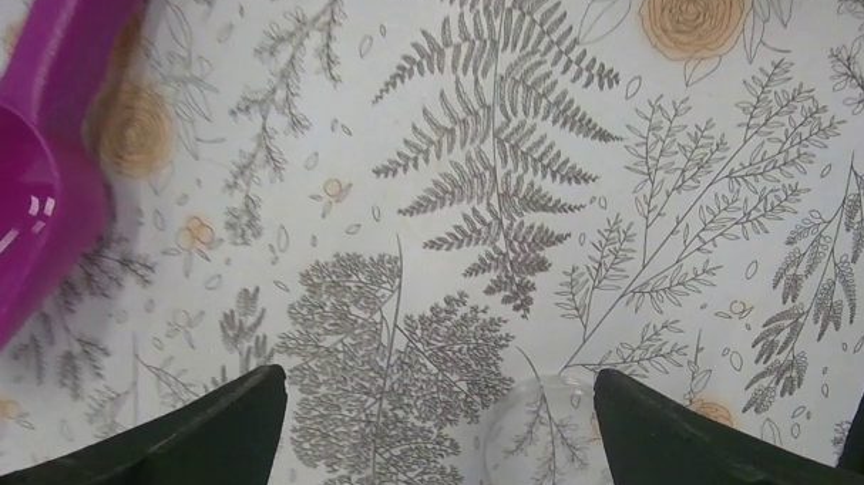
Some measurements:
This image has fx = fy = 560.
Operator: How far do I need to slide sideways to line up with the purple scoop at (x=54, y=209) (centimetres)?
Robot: left by 14.6
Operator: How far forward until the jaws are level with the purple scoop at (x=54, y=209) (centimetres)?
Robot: 8.0
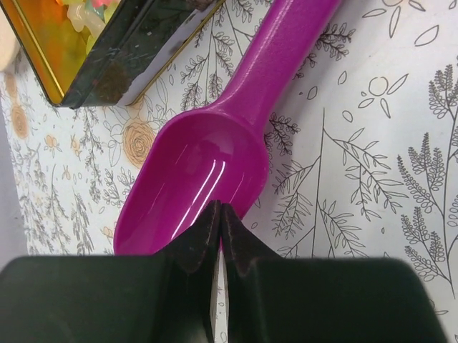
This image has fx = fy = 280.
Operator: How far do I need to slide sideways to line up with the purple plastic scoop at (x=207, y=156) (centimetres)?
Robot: left by 0.7
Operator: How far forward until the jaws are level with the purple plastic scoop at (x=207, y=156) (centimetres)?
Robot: 2.0
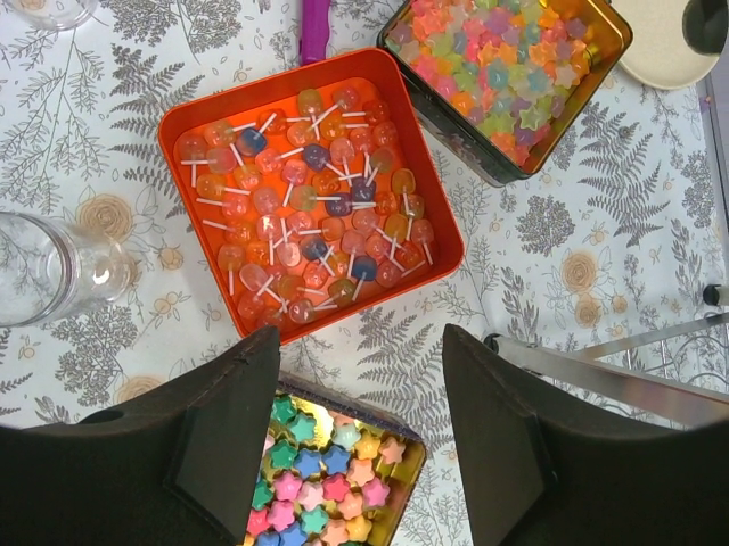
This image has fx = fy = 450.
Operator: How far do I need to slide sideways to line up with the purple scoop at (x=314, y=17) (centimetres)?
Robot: left by 4.2
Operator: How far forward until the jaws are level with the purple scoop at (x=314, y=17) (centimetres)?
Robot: 32.3
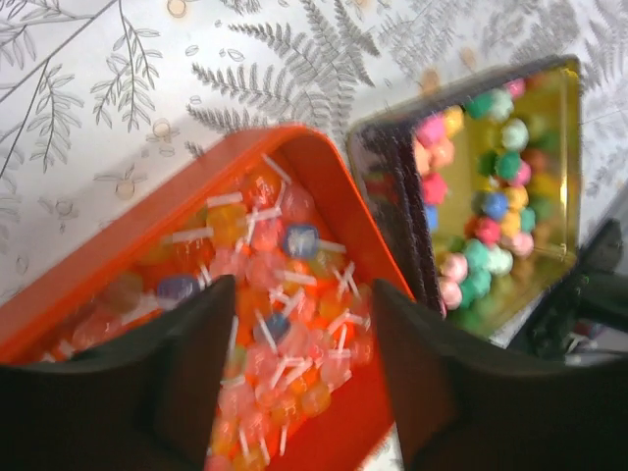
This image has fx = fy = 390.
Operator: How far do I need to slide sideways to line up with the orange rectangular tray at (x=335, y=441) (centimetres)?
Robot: right by 2.0
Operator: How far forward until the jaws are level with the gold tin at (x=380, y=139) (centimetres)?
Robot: 9.9
